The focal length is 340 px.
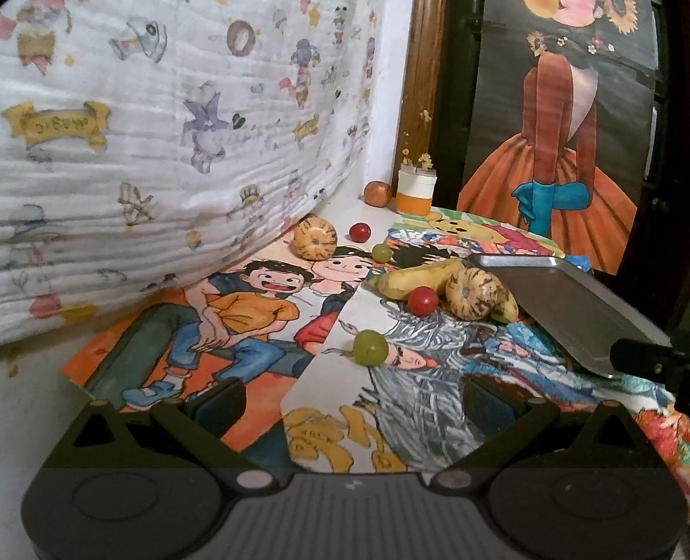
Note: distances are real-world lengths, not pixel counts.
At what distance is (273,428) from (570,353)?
257 mm

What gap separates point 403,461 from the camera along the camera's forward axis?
15.1 centimetres

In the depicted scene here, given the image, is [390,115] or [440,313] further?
[390,115]

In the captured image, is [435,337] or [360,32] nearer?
[435,337]

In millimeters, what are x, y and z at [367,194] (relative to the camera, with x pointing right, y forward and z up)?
(49, 751, 192)

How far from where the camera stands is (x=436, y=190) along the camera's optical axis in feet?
3.204

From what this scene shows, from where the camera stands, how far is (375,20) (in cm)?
51.1

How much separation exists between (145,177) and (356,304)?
207mm

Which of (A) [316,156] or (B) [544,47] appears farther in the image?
(B) [544,47]

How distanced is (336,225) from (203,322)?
1.165 ft

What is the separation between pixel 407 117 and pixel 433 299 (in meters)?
0.581

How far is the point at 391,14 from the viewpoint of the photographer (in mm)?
639

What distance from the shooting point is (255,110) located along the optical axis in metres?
0.282

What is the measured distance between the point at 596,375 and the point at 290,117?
1.347ft

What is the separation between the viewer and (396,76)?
700 millimetres

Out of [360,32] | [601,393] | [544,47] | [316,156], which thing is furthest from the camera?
[544,47]

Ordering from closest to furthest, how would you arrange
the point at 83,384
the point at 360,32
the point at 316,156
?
1. the point at 83,384
2. the point at 316,156
3. the point at 360,32

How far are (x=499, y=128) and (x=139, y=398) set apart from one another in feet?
3.336

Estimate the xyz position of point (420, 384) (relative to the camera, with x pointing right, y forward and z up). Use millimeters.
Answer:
(51, 220, -70)

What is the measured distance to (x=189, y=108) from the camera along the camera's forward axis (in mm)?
210

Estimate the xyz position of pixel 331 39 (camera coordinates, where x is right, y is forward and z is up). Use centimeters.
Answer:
(-2.0, 37.2, 31.9)

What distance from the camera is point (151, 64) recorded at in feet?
0.534

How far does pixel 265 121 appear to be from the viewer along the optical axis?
0.303 meters
